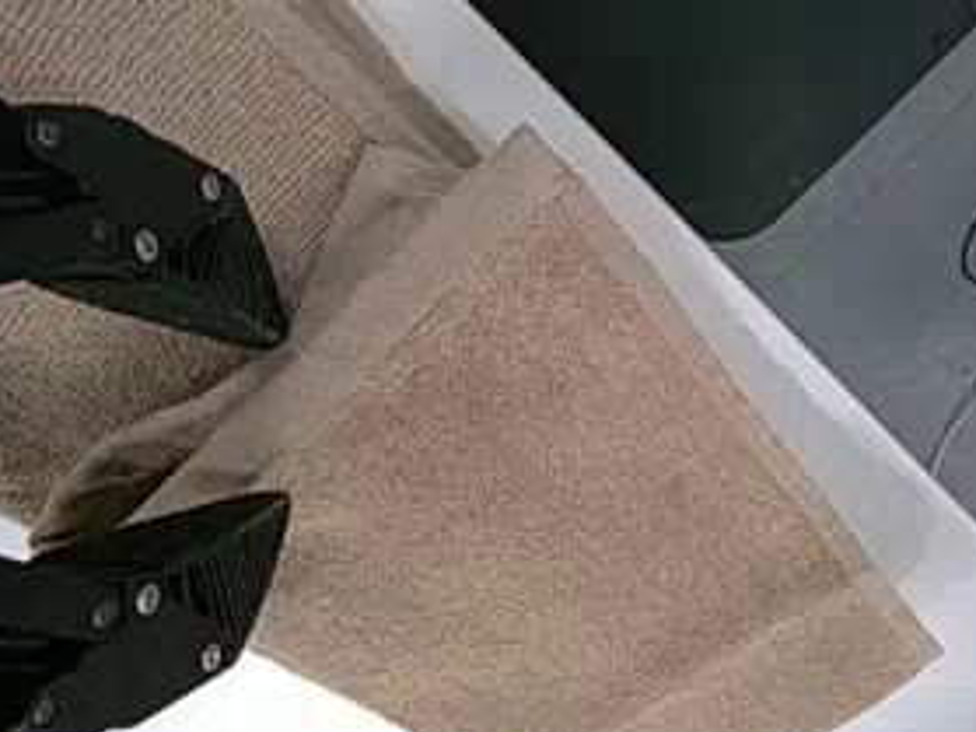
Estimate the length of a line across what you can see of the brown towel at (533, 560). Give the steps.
Actual span ≈ 16.9 cm
Opposite edges: (366, 706), (733, 387)
Span in the image = √((733 - 366)² + (706 - 387)²) = 486 px
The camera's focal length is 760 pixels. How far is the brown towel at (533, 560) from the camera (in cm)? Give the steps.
Depth = focal length · actual span / span in the image = 760 · 16.9 / 486 = 26.4 cm
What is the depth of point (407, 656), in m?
0.261
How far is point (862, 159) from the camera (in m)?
1.093
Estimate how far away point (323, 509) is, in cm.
21.9
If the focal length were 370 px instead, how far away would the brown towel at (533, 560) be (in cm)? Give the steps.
Depth = focal length · actual span / span in the image = 370 · 16.9 / 486 = 12.9 cm
